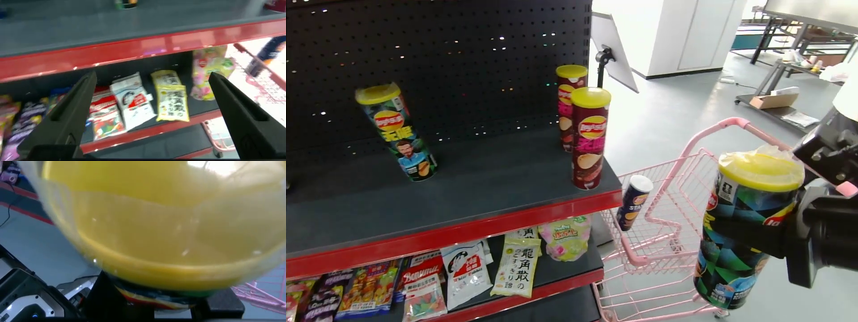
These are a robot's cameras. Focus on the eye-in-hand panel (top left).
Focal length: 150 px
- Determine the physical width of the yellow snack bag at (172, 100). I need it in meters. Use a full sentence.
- In reality, the yellow snack bag at (172, 100) is 0.127 meters wide.
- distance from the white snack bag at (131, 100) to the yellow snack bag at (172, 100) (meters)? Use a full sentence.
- The vector from the white snack bag at (131, 100) to the yellow snack bag at (172, 100) has a length of 0.177 meters.
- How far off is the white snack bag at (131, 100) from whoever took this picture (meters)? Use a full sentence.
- The image puts the white snack bag at (131, 100) at a depth of 0.622 meters.
